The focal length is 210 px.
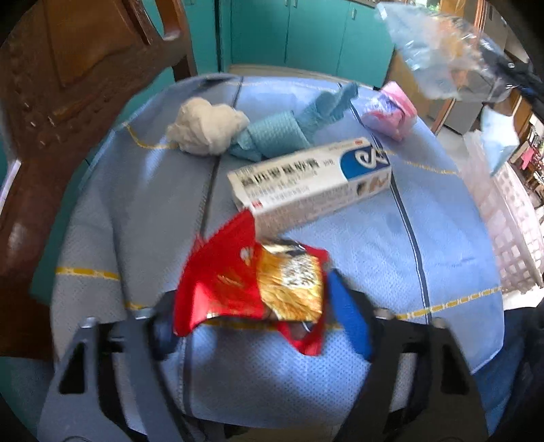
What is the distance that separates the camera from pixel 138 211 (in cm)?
14.5

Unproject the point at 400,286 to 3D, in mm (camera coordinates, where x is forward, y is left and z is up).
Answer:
(116, -94, -47)

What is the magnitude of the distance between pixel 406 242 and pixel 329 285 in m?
0.085

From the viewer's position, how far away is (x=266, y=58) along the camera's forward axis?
4.147 ft

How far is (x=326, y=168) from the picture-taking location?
0.142 meters

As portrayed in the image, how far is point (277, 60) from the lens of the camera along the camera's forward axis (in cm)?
126.8

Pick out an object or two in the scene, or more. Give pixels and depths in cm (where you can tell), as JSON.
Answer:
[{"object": "red snack wrapper", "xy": [252, 282], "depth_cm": 9.3}, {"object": "pink packet", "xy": [391, 116], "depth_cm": 16.6}, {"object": "ointment box", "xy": [313, 177], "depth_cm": 13.6}, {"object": "clear plastic bag", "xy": [442, 51]}, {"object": "cream crumpled tissue", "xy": [207, 128], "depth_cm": 14.0}, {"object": "blue cloth wipe", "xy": [289, 131], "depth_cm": 15.0}]

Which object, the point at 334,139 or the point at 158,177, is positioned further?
the point at 334,139

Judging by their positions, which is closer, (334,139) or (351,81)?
(334,139)

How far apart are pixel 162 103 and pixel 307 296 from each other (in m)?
0.253

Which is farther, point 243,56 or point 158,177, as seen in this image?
point 243,56

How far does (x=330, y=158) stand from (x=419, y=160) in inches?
5.51

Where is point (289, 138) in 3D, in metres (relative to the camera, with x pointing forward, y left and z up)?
(0.152, -0.020, 0.062)

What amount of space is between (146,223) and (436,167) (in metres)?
0.311

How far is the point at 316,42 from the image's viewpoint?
42.90 inches

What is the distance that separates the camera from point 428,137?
0.220 metres

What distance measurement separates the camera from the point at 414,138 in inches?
8.34

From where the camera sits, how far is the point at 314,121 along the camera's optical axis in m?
0.149
